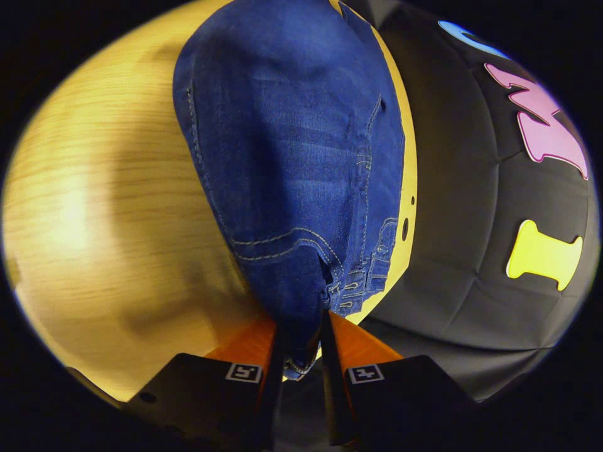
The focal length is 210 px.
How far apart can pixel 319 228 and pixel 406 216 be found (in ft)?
1.166

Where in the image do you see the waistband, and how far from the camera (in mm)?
[301, 355], 108 mm

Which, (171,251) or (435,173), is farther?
(435,173)

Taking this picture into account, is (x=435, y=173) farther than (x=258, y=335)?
Yes

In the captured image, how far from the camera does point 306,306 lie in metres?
0.115

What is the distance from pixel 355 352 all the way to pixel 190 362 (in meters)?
0.080

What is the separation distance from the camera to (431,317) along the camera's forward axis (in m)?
0.477

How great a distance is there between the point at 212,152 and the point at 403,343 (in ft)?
2.397

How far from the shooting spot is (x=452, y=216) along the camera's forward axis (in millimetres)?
413

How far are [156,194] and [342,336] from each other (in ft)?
0.421

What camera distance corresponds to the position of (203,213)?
9.3 centimetres

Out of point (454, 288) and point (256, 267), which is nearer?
point (256, 267)

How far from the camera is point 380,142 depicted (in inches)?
7.48

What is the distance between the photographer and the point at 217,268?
0.102m

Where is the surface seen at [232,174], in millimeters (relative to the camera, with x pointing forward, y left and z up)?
(87, 32, 27)

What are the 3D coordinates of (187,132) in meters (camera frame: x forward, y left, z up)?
(0.076, 0.054, 0.052)

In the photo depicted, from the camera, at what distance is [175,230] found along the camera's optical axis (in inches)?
3.28

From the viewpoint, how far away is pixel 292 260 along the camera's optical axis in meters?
0.108
